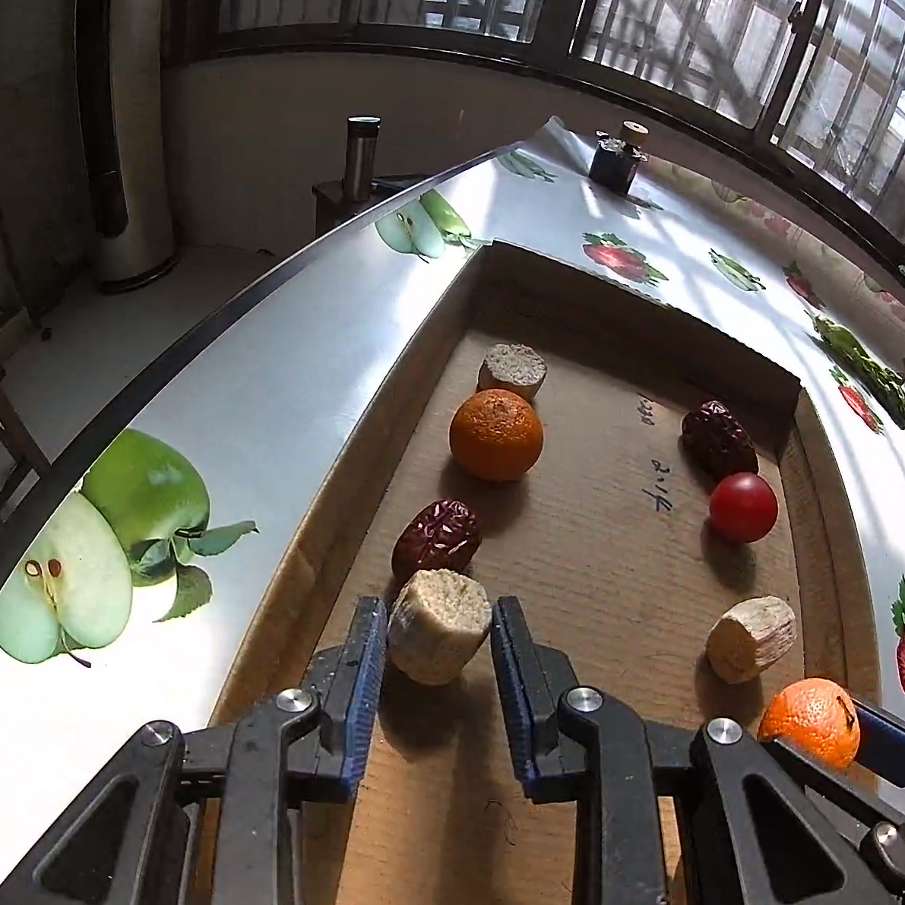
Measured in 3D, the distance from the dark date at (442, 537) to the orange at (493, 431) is 1.6 inches.
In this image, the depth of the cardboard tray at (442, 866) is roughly 3.8 inches.
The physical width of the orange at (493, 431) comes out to 1.3 inches.
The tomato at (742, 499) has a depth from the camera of 6.2 inches.
